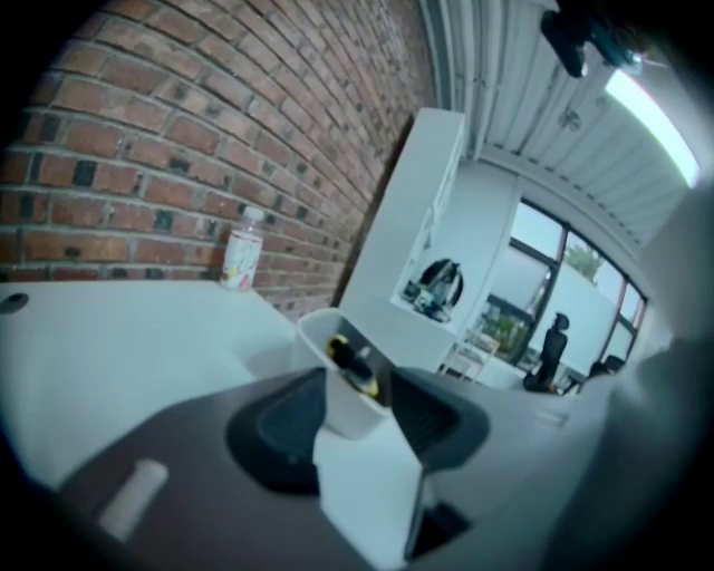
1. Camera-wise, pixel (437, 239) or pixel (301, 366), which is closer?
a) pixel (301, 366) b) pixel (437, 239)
a)
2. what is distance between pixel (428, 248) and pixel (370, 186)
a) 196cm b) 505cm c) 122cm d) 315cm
c)
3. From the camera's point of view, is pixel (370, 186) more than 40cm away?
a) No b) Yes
b)
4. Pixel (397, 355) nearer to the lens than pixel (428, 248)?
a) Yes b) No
a)
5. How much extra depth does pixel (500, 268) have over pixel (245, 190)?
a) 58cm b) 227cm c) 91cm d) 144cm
d)
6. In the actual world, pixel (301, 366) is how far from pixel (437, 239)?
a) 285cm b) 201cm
b)
